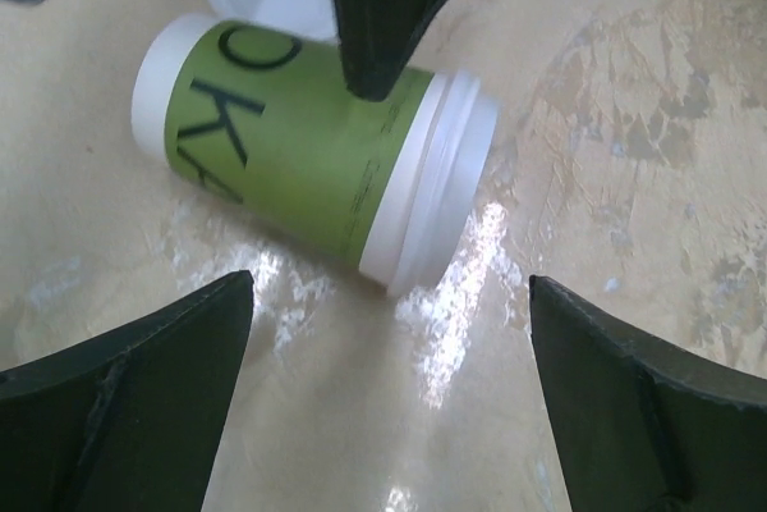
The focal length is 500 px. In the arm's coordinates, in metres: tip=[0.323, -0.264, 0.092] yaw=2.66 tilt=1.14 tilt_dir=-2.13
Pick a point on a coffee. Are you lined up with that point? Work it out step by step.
Coffee: at (307, 155)
Going straight down, the gripper lands at: (365, 313)
Error right in the image: about -0.026 m
Error up in the image: about 0.044 m
Image right, in the arm's axes = (cos(yaw), sin(yaw)) = (cos(2.66), sin(2.66)) = (-0.886, 0.463)
Image up, in the arm's axes = (-sin(yaw), cos(yaw)) = (-0.463, -0.886)
Move = error right * image right + error up * image up = -0.026 * (-0.886, 0.463) + 0.044 * (-0.463, -0.886) = (0.003, -0.051) m
Goal = tip + move = (0.323, -0.264) + (0.003, -0.051) = (0.326, -0.315) m
Distance to move = sqrt(0.003^2 + (-0.051)^2) = 0.051 m
Lined up (within 0.02 m)? 0.051 >= 0.02, so no
